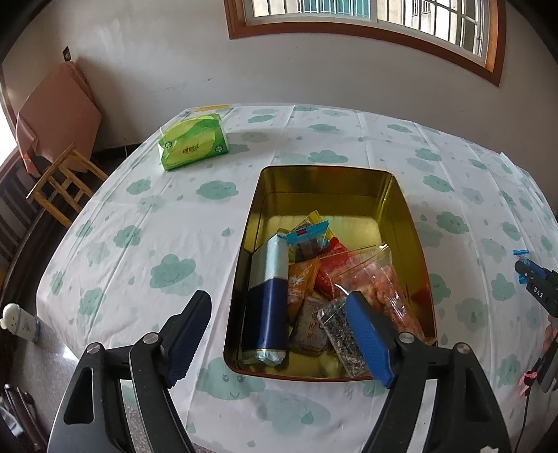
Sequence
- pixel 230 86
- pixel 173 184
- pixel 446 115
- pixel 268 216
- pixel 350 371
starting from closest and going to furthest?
1. pixel 350 371
2. pixel 268 216
3. pixel 173 184
4. pixel 446 115
5. pixel 230 86

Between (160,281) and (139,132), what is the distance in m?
1.91

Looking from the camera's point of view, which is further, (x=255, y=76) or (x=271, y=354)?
(x=255, y=76)

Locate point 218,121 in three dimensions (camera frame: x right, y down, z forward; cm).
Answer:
(-11.7, -20.3, 37.8)

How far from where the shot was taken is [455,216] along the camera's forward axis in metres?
0.27

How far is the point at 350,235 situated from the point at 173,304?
0.751 ft

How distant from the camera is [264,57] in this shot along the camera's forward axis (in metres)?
0.94

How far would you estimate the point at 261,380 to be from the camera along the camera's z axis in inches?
6.51

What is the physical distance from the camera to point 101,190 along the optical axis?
0.39 m

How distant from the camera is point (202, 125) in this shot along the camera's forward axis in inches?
14.28

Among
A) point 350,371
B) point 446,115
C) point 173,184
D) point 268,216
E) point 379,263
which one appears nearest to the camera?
point 350,371

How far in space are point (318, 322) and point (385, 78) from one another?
121.2cm

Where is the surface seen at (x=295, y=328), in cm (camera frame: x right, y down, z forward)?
(1.4, 8.8, 17.3)

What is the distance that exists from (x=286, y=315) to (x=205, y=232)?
169mm

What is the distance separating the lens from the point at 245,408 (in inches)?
5.79

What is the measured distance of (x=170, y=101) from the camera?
1.25 metres

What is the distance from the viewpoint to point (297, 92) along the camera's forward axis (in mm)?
1064

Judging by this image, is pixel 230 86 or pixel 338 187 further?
pixel 230 86

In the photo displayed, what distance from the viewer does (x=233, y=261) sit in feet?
0.82

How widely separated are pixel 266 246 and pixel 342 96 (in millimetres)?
1142

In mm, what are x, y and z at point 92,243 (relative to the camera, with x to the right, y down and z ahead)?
(-337, 26, 287)

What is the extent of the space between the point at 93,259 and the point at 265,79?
1.20 meters

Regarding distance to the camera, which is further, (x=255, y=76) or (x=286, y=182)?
(x=255, y=76)
